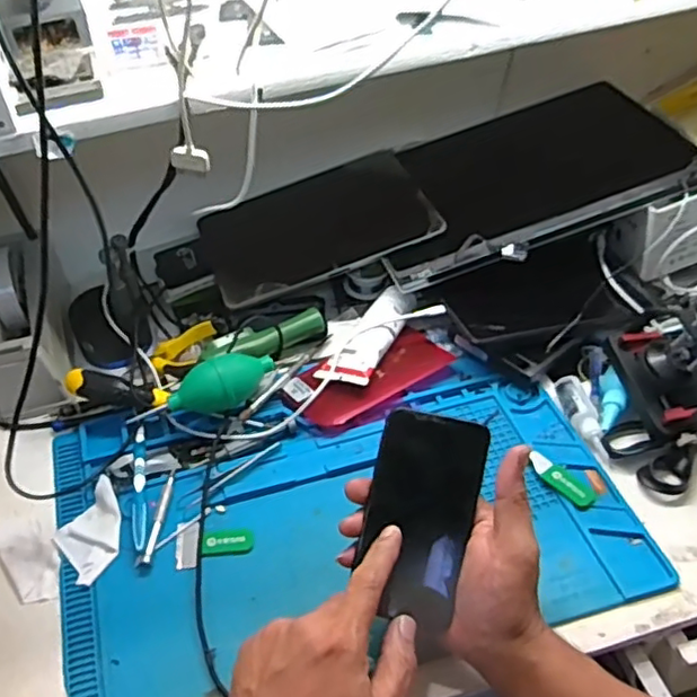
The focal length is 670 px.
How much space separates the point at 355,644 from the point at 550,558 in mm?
229

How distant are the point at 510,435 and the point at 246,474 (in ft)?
0.821

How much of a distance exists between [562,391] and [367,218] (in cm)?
28.6

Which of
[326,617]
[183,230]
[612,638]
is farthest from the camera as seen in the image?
[183,230]

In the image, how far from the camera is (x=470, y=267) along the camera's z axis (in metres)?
0.697

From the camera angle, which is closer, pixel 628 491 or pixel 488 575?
pixel 488 575

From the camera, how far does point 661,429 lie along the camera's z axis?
607 millimetres

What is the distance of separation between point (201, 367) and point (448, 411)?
0.797 ft

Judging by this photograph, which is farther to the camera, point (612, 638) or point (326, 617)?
point (612, 638)

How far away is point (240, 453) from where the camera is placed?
0.612 metres

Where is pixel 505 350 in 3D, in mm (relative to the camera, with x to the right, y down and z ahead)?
(153, 5, 678)

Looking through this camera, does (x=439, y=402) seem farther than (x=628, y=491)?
Yes

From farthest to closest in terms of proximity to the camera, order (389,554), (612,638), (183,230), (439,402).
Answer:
(183,230) → (439,402) → (612,638) → (389,554)

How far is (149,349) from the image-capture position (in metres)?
0.715

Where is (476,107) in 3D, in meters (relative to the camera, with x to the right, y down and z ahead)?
(0.149, -0.281, 0.856)

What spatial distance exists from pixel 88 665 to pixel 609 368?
54.0 centimetres

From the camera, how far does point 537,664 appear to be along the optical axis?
41.6 cm

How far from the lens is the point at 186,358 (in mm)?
693

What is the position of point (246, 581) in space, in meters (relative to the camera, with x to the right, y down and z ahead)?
(-0.085, 0.194, 0.532)

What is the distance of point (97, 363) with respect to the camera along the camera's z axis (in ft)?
2.338

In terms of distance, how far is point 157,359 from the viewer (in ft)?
2.233

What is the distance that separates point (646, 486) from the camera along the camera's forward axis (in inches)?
23.48
